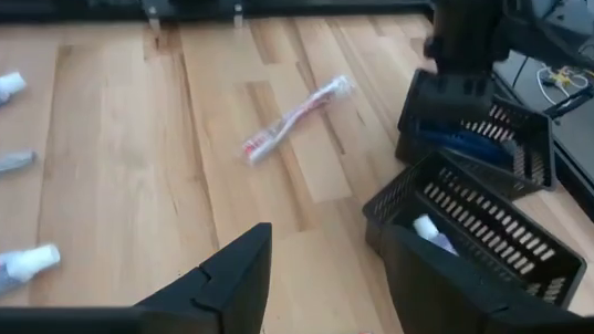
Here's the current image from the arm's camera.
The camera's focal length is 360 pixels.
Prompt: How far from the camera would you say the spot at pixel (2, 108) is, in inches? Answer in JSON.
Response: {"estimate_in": 14.0}

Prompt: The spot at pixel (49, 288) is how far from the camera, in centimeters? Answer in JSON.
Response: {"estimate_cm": 26.3}

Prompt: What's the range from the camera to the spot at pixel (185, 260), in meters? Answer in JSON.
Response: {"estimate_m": 0.291}

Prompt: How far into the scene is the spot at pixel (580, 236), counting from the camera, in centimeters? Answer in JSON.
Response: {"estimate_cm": 36.5}

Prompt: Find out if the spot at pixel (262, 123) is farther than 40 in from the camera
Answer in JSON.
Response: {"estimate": false}

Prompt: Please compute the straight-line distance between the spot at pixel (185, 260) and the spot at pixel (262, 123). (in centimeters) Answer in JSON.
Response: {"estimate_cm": 16.9}

